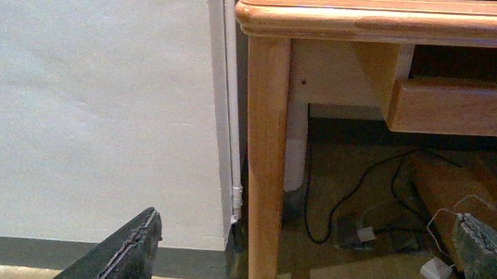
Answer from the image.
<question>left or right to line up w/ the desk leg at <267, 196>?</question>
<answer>Looks like left.</answer>
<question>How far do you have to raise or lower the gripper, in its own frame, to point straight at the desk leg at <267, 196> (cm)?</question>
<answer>The gripper should go 19.3 cm down.</answer>
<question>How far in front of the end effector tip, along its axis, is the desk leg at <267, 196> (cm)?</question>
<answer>Around 26.3 cm to go.</answer>
